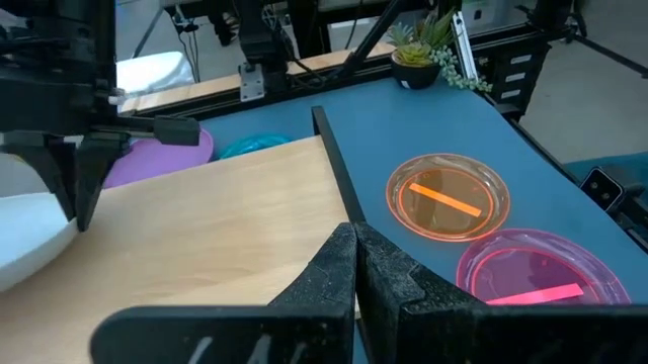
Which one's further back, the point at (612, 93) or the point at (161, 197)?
the point at (612, 93)
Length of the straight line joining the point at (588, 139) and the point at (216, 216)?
2.047 m
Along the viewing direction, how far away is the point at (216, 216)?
0.282 m
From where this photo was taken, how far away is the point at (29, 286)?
0.257 m
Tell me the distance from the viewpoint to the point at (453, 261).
0.376 m
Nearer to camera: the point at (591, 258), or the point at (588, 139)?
the point at (591, 258)
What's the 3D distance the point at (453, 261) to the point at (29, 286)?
0.399 m
